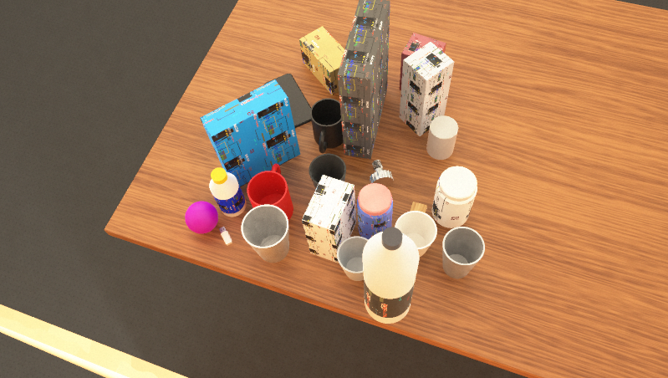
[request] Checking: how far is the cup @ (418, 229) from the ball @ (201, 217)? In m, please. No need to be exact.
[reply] 0.43
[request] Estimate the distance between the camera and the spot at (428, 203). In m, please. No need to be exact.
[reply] 1.18
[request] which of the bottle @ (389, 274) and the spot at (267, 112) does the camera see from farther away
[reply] spot at (267, 112)
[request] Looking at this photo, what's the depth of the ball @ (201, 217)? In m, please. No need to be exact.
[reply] 1.13
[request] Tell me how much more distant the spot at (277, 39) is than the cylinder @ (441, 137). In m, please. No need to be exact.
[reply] 0.26
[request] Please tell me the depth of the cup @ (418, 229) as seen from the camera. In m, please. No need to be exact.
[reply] 1.14
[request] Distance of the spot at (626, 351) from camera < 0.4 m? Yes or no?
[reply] No.
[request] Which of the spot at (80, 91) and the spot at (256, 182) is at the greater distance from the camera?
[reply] spot at (80, 91)
